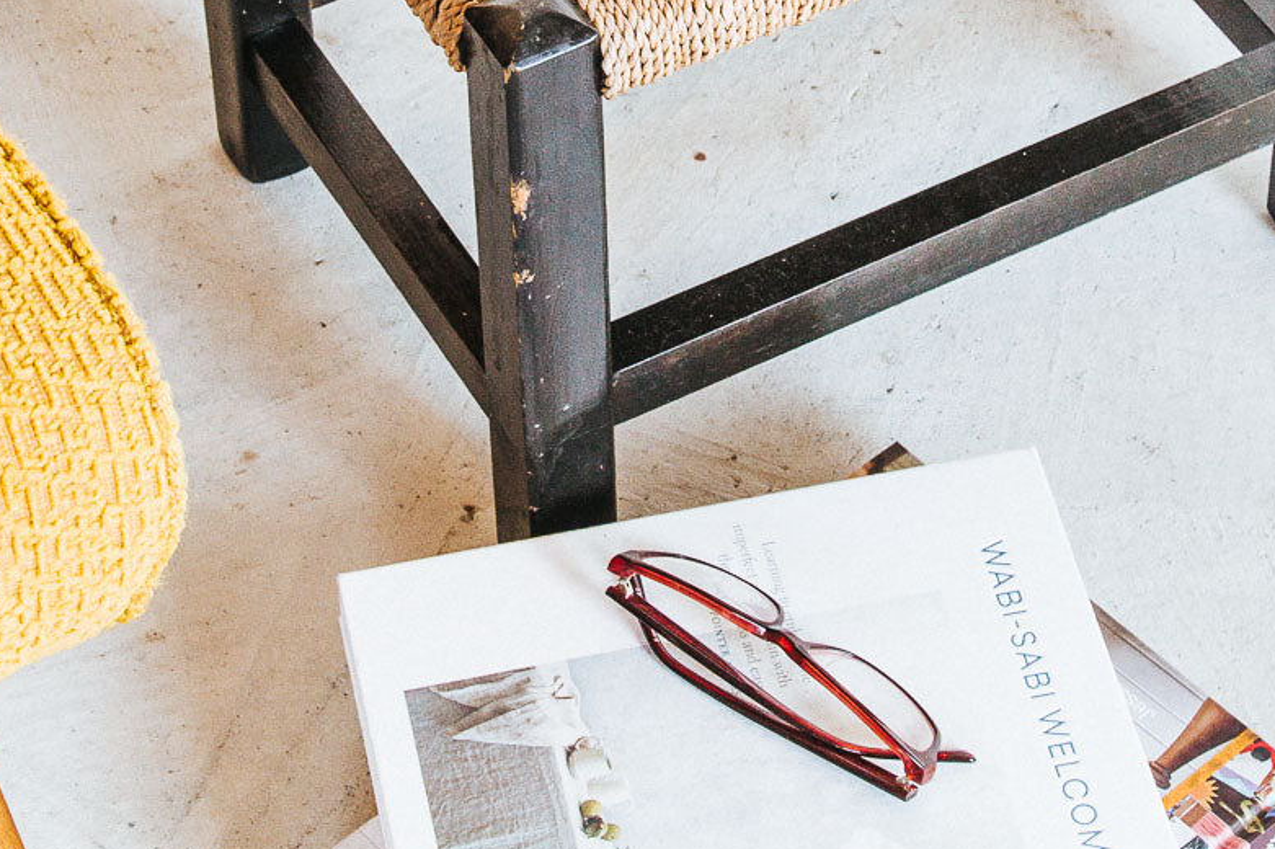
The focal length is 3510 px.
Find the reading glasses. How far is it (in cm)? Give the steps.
Position in the image: (792, 671)
Edges: (613, 562), (972, 763)
Apparent span = √((972 - 613)² + (763 - 562)²) = 411 px
Physical span ≈ 13.0 cm
Depth = focal length · physical span / apparent span = 3510 · 13.0 / 411 = 111.0 cm
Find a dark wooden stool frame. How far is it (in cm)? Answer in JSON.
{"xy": [857, 263], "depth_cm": 117.6}
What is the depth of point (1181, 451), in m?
1.272
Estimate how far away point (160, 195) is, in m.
1.364
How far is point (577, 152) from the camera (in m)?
1.080
